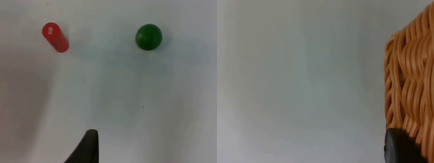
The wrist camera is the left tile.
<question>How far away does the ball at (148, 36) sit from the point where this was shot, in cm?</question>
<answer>Roughly 35.1 centimetres.</answer>
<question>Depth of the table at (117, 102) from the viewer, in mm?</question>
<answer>Roughly 365 millimetres.</answer>
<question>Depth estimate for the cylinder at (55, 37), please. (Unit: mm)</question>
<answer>Roughly 337 millimetres.</answer>
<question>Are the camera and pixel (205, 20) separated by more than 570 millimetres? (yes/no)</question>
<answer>No.</answer>
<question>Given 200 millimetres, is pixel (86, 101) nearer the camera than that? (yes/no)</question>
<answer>No.</answer>
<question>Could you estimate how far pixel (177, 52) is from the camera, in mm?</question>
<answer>Roughly 378 millimetres.</answer>
